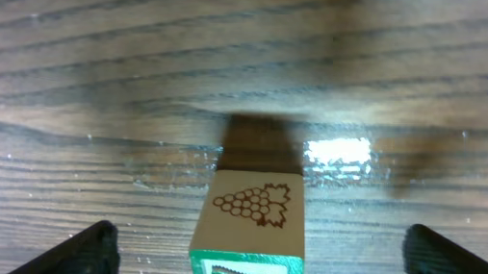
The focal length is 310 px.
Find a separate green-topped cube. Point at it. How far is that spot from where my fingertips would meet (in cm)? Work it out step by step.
Where the fingertips would meet: pixel (267, 239), depth ~ 9.5 cm
Separate green-topped cube: pixel (246, 245), depth ~ 7.7 cm
Forward = object depth - fingertip depth = 7.7 - 9.5 = -1.8 cm
Right of the fingertips ~ -0.5 cm
Down from the fingertips ~ -0.5 cm
Total distance = sqrt(forward**2 + right**2 + down**2) = sqrt((-1.8)**2 + (-0.5)**2 + (-0.5)**2) = 1.9 cm
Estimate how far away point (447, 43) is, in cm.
7.7
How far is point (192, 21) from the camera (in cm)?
7.9
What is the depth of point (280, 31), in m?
0.079
